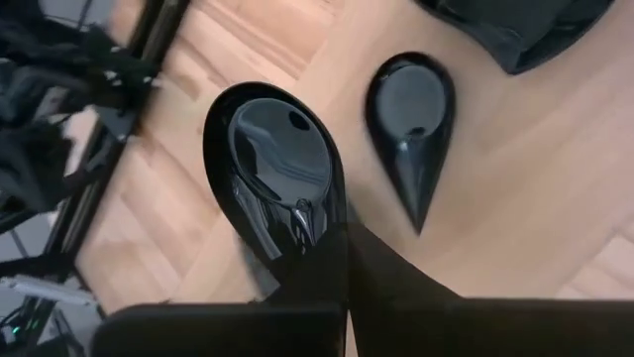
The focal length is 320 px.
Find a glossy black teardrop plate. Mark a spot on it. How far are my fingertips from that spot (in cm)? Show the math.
Where the fingertips would meet: pixel (345, 235), depth ≈ 10.9 cm
Glossy black teardrop plate: pixel (410, 98), depth ≈ 17.8 cm
Ahead = object depth - fingertip depth = 17.8 - 10.9 = 6.9 cm
Right of the fingertips ≈ 4.3 cm
Down from the fingertips ≈ -6.4 cm
Total distance = sqrt(ahead^2 + right^2 + down^2) = sqrt(6.9^2 + 4.3^2 + (-6.4)^2) = 10.3 cm
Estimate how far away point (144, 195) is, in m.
0.53
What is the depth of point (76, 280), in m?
0.62
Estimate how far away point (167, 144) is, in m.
0.51
